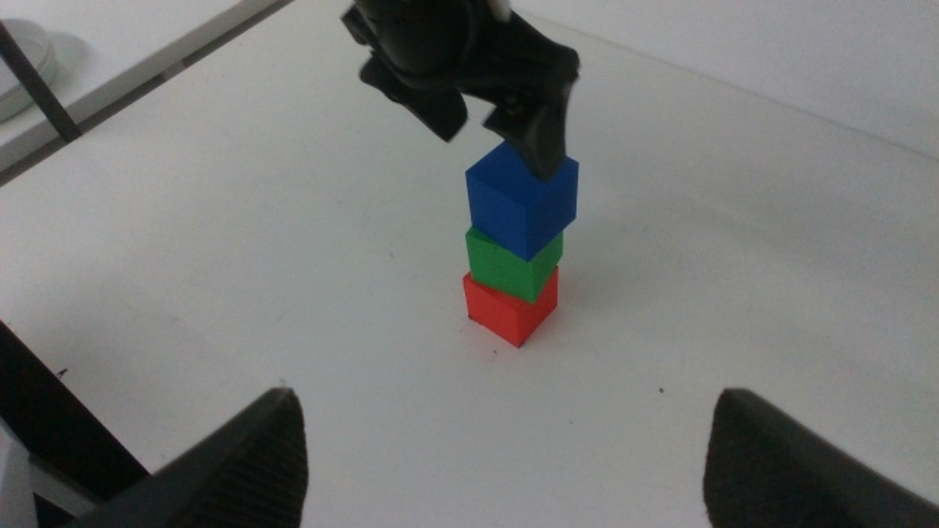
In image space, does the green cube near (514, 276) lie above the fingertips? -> yes
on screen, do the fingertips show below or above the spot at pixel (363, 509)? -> above
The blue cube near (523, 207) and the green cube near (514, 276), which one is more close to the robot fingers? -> blue cube
